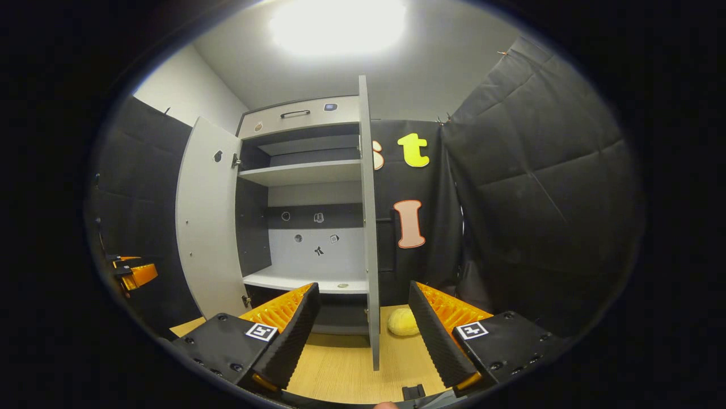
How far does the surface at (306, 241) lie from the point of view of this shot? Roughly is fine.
83 cm.
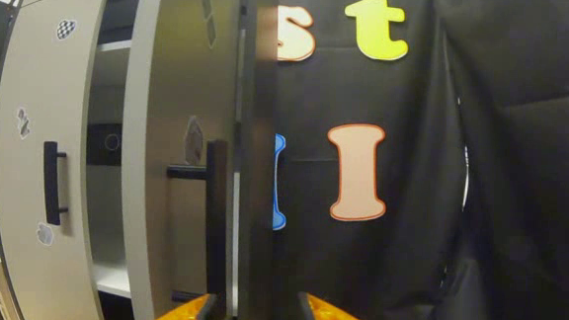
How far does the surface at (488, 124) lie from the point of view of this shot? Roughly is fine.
71 cm.
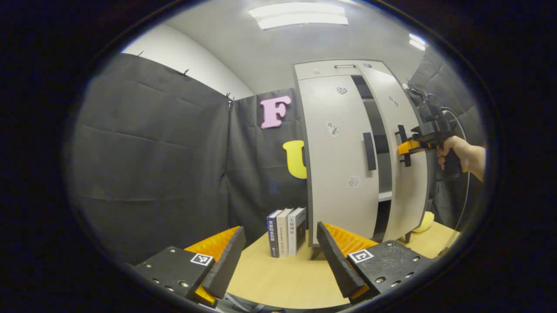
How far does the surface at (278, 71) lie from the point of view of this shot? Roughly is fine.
217 cm.
